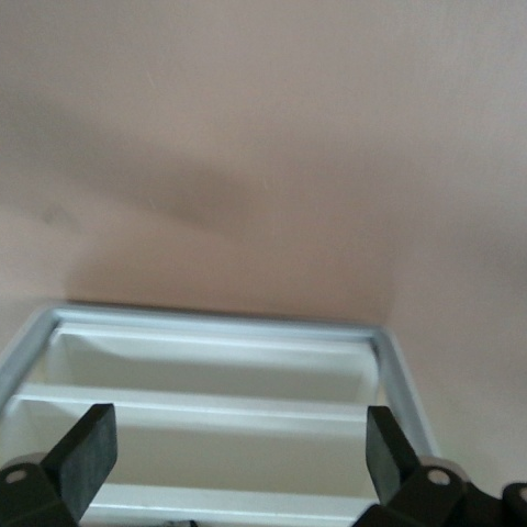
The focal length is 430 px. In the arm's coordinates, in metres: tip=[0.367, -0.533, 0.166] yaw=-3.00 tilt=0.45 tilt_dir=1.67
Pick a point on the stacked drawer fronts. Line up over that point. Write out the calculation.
Stacked drawer fronts: at (209, 413)
Spot straight below the gripper: (257, 232)
Offset right in the image: about -0.032 m
Offset up in the image: about -0.088 m
Image right, in the arm's axes = (cos(yaw), sin(yaw)) = (cos(-3.00), sin(-3.00)) = (-0.990, -0.141)
Image up, in the arm's axes = (-sin(yaw), cos(yaw)) = (0.141, -0.990)
Move = offset right * image right + offset up * image up = -0.032 * (-0.990, -0.141) + (-0.088) * (0.141, -0.990) = (0.019, 0.092) m
Goal = tip + move = (0.367, -0.533) + (0.019, 0.092) = (0.386, -0.441) m
Length of the move = sqrt(0.019^2 + 0.092^2) = 0.094 m
Lined up before the move (within 0.02 m)? 0.094 >= 0.02, so no
